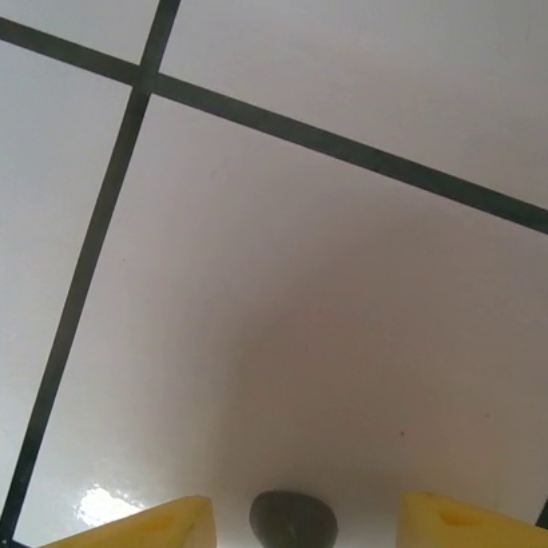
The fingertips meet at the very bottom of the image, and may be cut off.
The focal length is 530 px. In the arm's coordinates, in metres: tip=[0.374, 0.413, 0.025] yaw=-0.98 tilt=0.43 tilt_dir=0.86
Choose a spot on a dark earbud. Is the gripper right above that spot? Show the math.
Dark earbud: at (294, 535)
Spot straight below the gripper: (308, 511)
Offset right in the picture ≈ -0.003 m
Offset up in the picture ≈ -0.004 m
Picture right, in the arm's axes = (cos(yaw), sin(yaw)) = (cos(-0.98), sin(-0.98)) = (0.557, -0.830)
Picture up, in the arm's axes = (-sin(yaw), cos(yaw)) = (0.830, 0.557)
Move = offset right × picture right + offset up × picture up = -0.003 × (0.557, -0.830) + (-0.004) × (0.830, 0.557) = (-0.005, 0.000) m
New position = tip + move = (0.374, 0.413) + (-0.005, 0.000) = (0.369, 0.413) m
Distance to move = √((-0.005)² + 0.000²) = 0.005 m
Lined up (within 0.02 m)? 0.005 < 0.02, so yes
